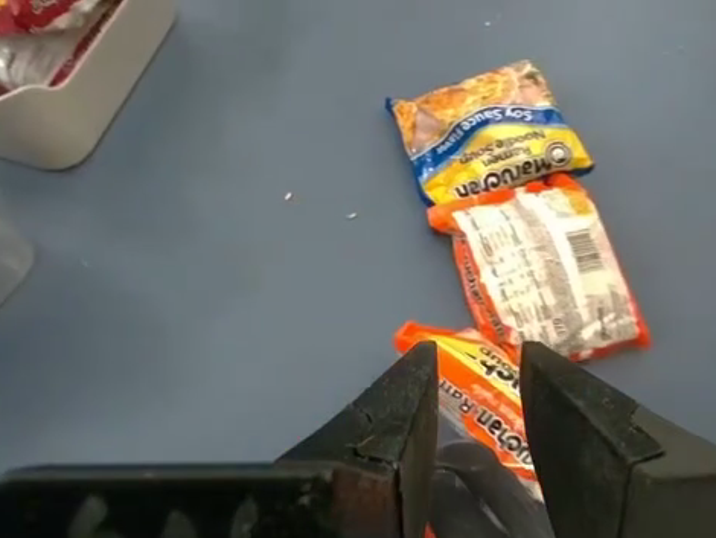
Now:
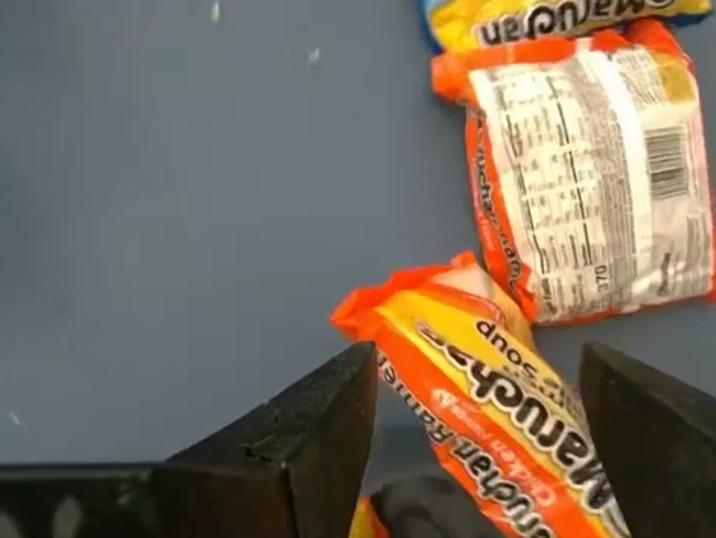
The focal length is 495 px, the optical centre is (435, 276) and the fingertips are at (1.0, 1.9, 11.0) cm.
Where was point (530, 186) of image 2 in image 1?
[501, 273]
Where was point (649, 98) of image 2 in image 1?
[565, 214]
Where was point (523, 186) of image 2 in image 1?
[496, 274]
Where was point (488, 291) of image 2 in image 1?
[484, 341]
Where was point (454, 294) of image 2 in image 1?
[464, 339]
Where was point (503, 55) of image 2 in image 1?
[471, 201]
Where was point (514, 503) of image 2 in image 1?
[520, 451]
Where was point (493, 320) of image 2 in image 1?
[491, 349]
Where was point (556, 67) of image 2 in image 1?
[505, 204]
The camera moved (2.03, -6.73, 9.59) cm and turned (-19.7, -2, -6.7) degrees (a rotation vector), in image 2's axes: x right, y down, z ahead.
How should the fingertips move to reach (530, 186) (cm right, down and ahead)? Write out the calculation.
Same point in image 1: (501, 273)
Lens distortion: small
Corrected for the turn = (501, 273) rotated by (19.7, 2, 6.7) degrees = (534, 105)
Parallax in y = 105 - 186 = -81 px
Pixels from centre = 105 - 276 = -171 px
Depth = (focal length * move down - pixels from centre * move ahead) / parallax = (495 * (-6.73) - (-171) * 9.59) / (-81) = (-3331.35 - (-1639.89)) / (-81) = -1691.46 / (-81) = 20.9 cm
Right of the camera = (x - centre x) * depth / focal length = (530 - 435) * 20.9 / 495 = 4.0 cm
Down from the camera = (y - centre y) * depth / focal length = (186 - 276) * 20.9 / 495 = -3.8 cm
From the fingertips = (right, down, depth) - fingertips = (4.0, -3.8, 20.9) - (1.0, 1.9, 11.0) = (3.0, -5.7, 9.9) cm
Between the fingers? no
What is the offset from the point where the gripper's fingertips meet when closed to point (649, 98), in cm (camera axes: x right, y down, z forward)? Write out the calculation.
Same point in image 1: (565, 214)
Lens distortion: small
Corrected for the turn = (565, 214) rotated by (19.7, 2, 6.7) degrees = (617, 44)
Parallax in y = 44 - 98 = -54 px
Pixels from centre = 44 - 276 = -232 px
Depth = (focal length * move down - pixels from centre * move ahead) / parallax = (495 * (-6.73) - (-232) * 9.59) / (-54) = (-3331.35 - (-2224.88)) / (-54) = -1106.47 / (-54) = 20.5 cm
Right of the camera = (x - centre x) * depth / focal length = (649 - 435) * 20.5 / 495 = 8.9 cm
Down from the camera = (y - centre y) * depth / focal length = (98 - 276) * 20.5 / 495 = -7.4 cm
From the fingertips = (right, down, depth) - fingertips = (8.9, -7.4, 20.5) - (1.0, 1.9, 11.0) = (7.9, -9.3, 9.5) cm
Between the fingers? no
